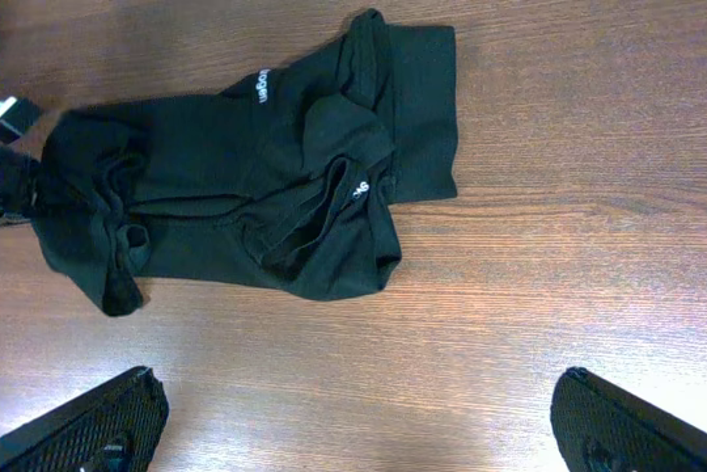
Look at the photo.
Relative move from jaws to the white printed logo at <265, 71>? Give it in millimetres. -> left by 99 mm, up by 42 mm, forward by 407 mm
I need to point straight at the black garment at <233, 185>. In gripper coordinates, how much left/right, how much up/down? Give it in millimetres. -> left by 131 mm, down by 67 mm
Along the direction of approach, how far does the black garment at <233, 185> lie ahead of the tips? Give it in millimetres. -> 354 mm
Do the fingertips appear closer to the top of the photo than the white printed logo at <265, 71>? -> no
